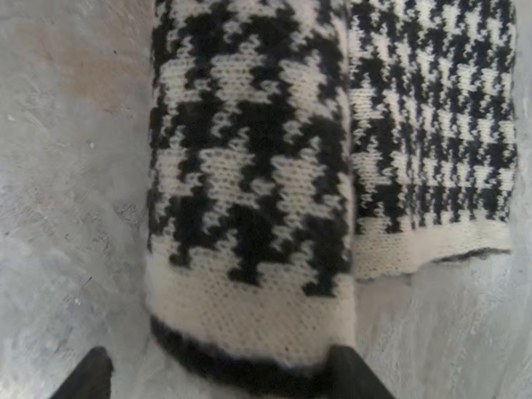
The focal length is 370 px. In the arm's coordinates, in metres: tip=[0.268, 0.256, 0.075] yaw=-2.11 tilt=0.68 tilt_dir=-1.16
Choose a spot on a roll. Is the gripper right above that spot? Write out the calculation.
Roll: pixel (247, 122)
Going straight down, the gripper lands at: (222, 358)
Gap right in the image ≈ 0.006 m
Gap up in the image ≈ 0.057 m
Image right, in the arm's axes = (cos(yaw), sin(yaw)) = (cos(-2.11), sin(-2.11)) = (-0.513, -0.858)
Image up, in the arm's axes = (-sin(yaw), cos(yaw)) = (0.858, -0.513)
Move = gap right × image right + gap up × image up = 0.006 × (-0.513, -0.858) + 0.057 × (0.858, -0.513) = (0.046, -0.034) m
New position = tip + move = (0.268, 0.256) + (0.046, -0.034) = (0.314, 0.222) m
Distance to move = √(0.046² + (-0.034)²) = 0.057 m
Lined up (within 0.02 m)? 0.057 ≥ 0.02, so no
